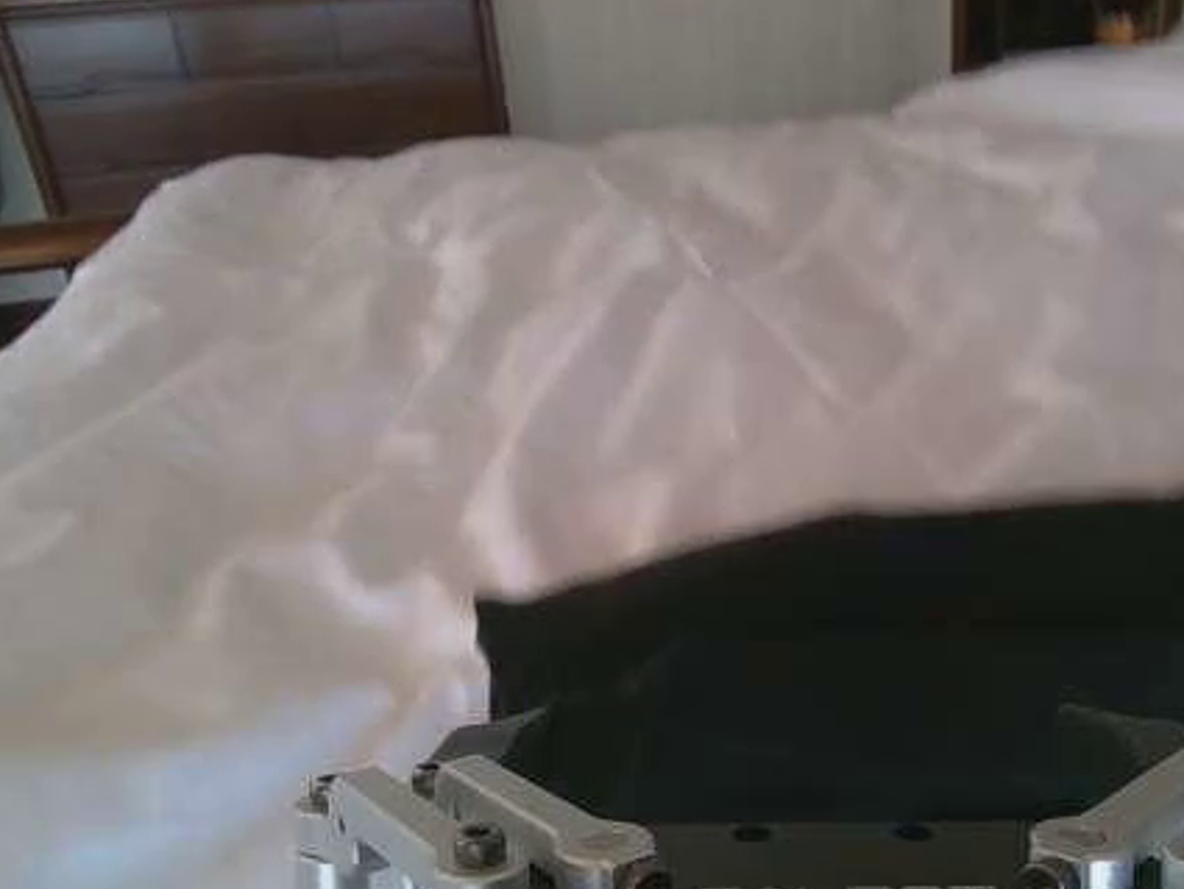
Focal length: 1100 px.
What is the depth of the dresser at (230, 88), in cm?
259.9
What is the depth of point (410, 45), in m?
2.80
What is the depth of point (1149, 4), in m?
2.49
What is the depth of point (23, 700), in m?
0.33
